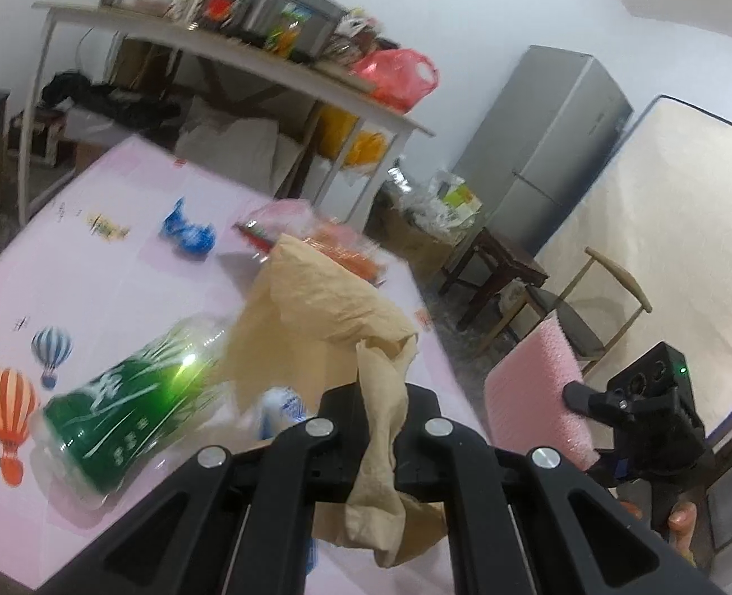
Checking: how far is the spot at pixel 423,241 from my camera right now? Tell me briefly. The distance from the camera to the spot at pixel 423,241 is 63.9 in.
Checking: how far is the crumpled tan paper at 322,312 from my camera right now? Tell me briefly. The distance from the camera to the crumpled tan paper at 322,312 is 5.1 in.
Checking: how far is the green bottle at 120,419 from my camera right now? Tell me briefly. The distance from the camera to the green bottle at 120,419 is 6.3 in.
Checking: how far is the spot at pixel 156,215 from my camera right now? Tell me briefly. The distance from the camera to the spot at pixel 156,215 is 16.1 in.
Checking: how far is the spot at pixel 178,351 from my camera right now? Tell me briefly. The distance from the camera to the spot at pixel 178,351 is 8.4 in.
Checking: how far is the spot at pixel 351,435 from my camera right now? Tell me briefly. The distance from the camera to the spot at pixel 351,435 is 3.3 in.
